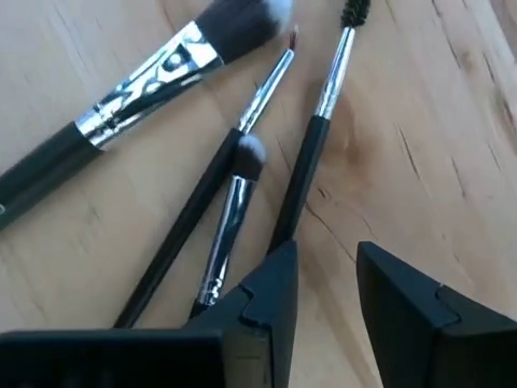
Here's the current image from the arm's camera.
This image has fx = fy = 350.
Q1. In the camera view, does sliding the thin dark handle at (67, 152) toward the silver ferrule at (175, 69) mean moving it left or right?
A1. right

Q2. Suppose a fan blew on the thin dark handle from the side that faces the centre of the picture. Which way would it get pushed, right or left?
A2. left

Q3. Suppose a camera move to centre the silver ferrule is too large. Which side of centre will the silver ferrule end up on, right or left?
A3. right

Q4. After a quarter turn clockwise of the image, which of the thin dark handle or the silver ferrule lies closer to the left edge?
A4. the thin dark handle

